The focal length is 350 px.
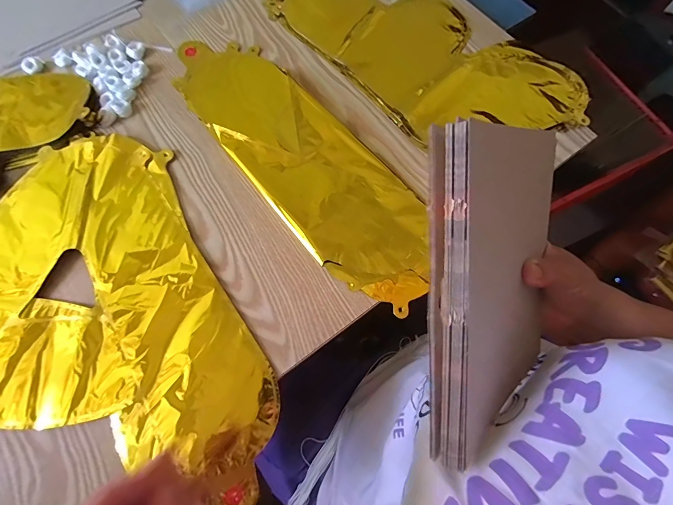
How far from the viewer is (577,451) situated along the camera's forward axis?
0.629ft

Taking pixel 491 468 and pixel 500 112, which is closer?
pixel 491 468

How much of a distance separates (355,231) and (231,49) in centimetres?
31.2

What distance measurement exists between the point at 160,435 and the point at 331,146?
33.2 cm

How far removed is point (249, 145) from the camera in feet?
1.331

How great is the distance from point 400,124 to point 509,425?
342 millimetres

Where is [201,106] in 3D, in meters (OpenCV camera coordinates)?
(-0.171, -0.185, 0.442)

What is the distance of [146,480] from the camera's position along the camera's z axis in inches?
6.98

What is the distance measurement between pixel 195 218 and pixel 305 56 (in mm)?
270

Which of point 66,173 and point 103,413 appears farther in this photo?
point 66,173

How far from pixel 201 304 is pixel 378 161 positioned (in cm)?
24.7

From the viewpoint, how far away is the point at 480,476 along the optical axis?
204 mm

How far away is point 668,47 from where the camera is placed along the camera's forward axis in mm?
1540

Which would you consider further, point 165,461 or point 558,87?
point 558,87

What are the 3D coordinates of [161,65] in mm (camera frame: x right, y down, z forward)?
(-232, -249, 463)

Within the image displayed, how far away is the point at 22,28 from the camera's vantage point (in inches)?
19.04

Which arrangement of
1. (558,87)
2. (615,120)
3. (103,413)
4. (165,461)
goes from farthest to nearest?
(615,120)
(558,87)
(103,413)
(165,461)

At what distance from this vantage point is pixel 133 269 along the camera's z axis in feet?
1.185

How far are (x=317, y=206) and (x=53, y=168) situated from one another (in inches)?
11.64

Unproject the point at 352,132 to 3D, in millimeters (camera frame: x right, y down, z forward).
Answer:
(19, -145, 421)

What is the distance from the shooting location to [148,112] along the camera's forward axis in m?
0.435

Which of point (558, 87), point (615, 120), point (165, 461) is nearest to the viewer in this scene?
point (165, 461)

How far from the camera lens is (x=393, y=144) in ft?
1.407
